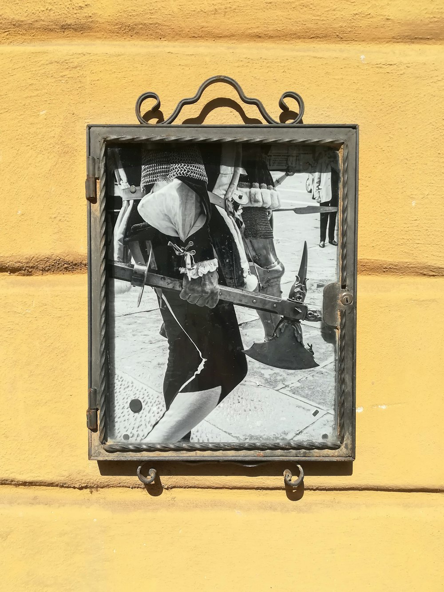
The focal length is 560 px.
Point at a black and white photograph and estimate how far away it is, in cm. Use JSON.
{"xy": [222, 291], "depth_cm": 74.6}
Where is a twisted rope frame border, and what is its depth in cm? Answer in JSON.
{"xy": [105, 305], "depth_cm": 74.0}
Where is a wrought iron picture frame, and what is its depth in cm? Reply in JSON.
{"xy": [332, 293], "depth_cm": 74.6}
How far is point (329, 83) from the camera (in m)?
0.754
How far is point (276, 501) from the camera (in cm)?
76.8
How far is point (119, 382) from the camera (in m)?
0.755
